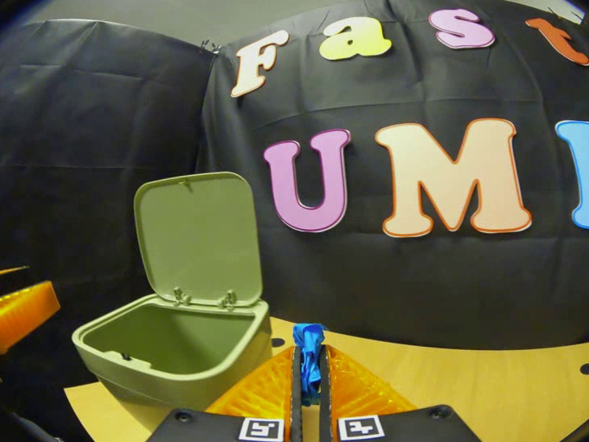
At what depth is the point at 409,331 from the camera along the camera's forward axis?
58.7 cm

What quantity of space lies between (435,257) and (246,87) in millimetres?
926

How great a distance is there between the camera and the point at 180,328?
36.1 centimetres

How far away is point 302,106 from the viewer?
760mm

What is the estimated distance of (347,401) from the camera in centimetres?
7.4

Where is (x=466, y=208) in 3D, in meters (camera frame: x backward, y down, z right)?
(-0.509, -0.043, 0.384)

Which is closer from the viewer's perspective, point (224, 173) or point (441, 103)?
point (224, 173)

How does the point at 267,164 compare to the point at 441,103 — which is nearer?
the point at 441,103

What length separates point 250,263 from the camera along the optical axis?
35.6 centimetres

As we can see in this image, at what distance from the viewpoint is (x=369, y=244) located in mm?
654

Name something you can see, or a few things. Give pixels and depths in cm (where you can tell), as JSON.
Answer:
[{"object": "light wooden table", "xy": [503, 401]}, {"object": "small blue crumpled paper wad", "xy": [308, 336]}, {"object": "pale green plastic desktop bin", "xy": [173, 352], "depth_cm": 35.9}]

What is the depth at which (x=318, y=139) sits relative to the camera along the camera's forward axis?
0.73m

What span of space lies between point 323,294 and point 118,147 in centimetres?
93.1

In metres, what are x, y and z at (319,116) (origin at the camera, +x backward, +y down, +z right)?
(-0.727, -0.352, 0.070)

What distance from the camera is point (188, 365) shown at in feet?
1.20

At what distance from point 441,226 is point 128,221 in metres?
0.98

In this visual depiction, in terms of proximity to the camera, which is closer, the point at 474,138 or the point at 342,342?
the point at 474,138

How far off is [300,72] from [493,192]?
0.71 m
